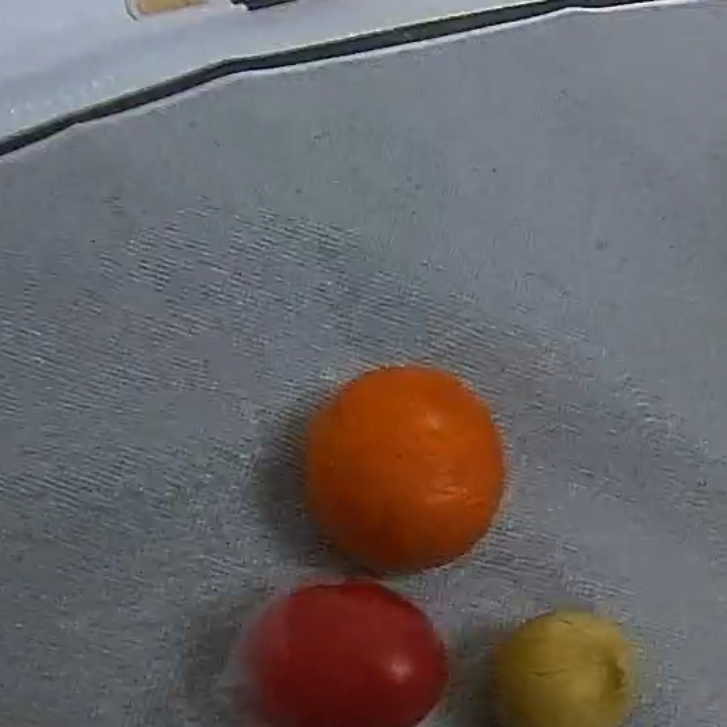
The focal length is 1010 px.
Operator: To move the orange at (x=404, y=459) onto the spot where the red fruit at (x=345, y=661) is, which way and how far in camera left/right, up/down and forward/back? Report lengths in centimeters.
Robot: Left by 1.1 cm, down by 3.1 cm and back by 1.3 cm
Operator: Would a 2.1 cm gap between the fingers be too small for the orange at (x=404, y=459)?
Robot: Yes
